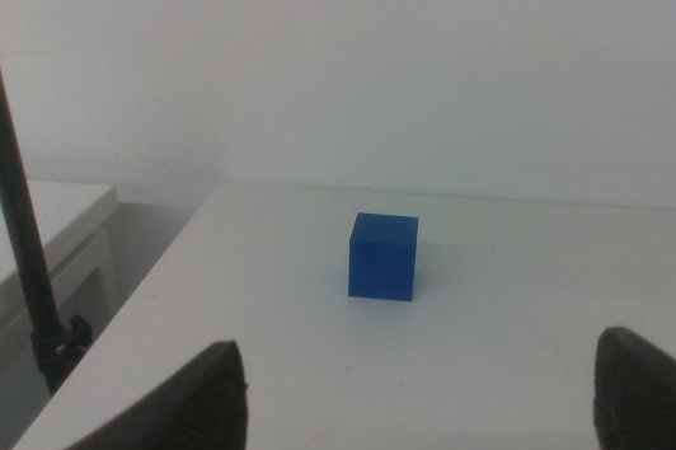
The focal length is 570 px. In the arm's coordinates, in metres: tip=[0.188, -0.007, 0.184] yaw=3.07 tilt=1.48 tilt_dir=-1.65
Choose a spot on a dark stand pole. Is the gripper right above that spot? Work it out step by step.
Dark stand pole: pixel (27, 254)
Where the gripper would land: below the image
Offset right in the image ~ -0.274 m
Offset up in the image ~ 0.287 m
Image right, in the arm's axes = (cos(yaw), sin(yaw)) = (cos(3.07), sin(3.07)) = (-0.997, 0.072)
Image up, in the arm's axes = (-sin(yaw), cos(yaw)) = (-0.072, -0.997)
Move = offset right * image right + offset up * image up = -0.274 * (-0.997, 0.072) + 0.287 * (-0.072, -0.997) = (0.253, -0.306) m
Target = tip + move = (0.188, -0.007) + (0.253, -0.306) = (0.441, -0.313) m
Distance to move = sqrt(0.253**2 + (-0.306)**2) = 0.397 m
Lined up (within 0.02 m)? 0.397 >= 0.02, so no
